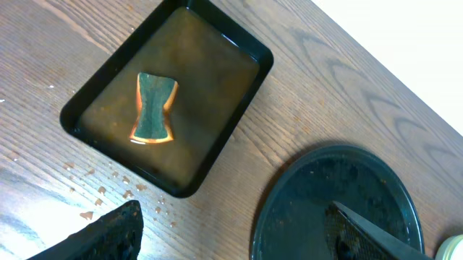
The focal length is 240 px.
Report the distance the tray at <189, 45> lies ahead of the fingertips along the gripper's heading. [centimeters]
Approximately 32.5 centimeters.
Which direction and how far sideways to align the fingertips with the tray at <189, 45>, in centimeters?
Approximately 7.0 centimeters left.
